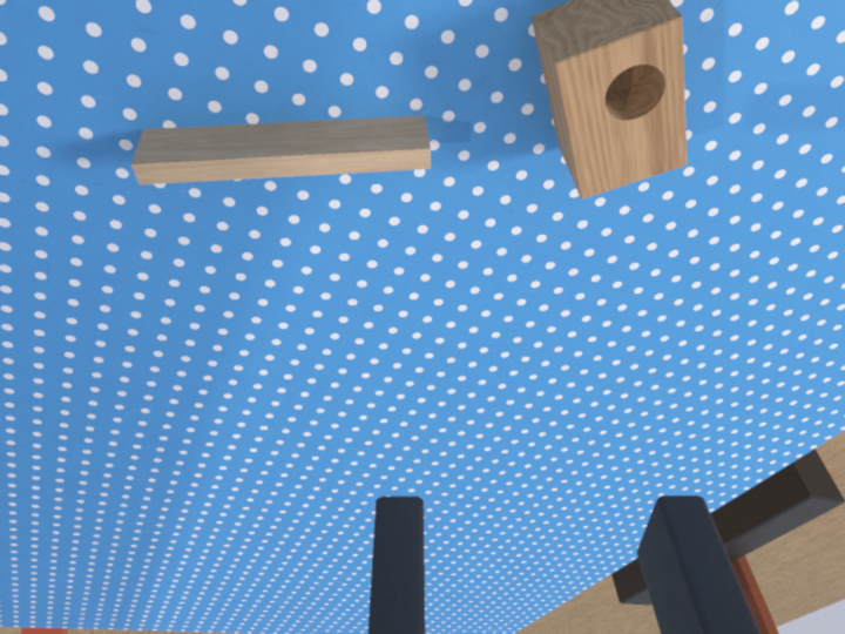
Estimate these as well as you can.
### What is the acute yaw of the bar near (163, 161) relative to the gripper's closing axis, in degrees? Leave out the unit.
0

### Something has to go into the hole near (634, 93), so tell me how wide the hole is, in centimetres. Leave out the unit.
2

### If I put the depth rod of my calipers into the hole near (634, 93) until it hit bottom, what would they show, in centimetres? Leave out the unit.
2

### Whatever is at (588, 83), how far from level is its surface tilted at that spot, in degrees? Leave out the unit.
0

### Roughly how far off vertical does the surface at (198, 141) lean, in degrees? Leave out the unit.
0

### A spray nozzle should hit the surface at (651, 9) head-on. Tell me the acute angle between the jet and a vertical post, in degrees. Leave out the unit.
90

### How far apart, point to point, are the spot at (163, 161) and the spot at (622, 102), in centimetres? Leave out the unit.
17

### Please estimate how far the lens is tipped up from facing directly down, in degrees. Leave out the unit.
49

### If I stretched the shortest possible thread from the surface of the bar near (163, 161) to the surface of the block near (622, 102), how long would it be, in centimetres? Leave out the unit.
5

